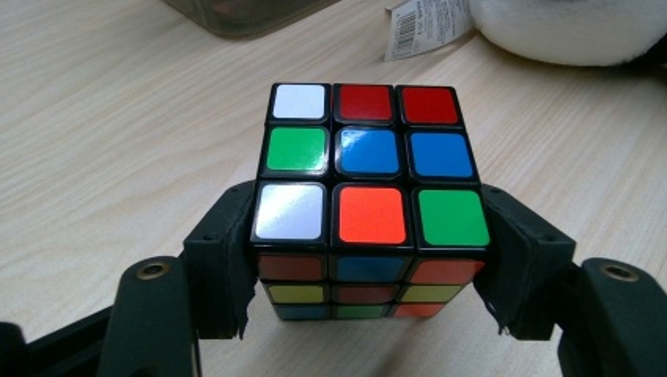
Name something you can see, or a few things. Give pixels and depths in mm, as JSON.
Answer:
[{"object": "cube", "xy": [367, 148], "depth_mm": 85}]

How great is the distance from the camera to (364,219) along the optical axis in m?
0.075

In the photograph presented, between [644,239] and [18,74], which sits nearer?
[644,239]

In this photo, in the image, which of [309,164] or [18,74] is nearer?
[309,164]

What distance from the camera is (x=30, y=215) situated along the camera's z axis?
0.145 m

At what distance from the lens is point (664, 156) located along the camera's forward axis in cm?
16.3

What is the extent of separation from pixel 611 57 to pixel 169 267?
0.713 feet

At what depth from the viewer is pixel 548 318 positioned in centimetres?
7.0

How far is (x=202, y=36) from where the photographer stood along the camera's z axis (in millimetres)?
225

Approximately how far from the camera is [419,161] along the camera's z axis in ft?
0.273

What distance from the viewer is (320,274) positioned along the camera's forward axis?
79 mm

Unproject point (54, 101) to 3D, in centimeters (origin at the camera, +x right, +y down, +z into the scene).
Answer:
(-15.6, -4.9, 18.9)

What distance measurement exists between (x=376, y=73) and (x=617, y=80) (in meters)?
0.139

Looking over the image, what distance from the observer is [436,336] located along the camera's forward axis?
11.6 cm

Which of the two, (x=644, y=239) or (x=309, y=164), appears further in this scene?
(x=644, y=239)

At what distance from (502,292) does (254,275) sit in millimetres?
57

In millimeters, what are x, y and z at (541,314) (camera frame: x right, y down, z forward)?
(43, 26, 69)

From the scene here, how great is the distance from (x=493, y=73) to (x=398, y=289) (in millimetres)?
168
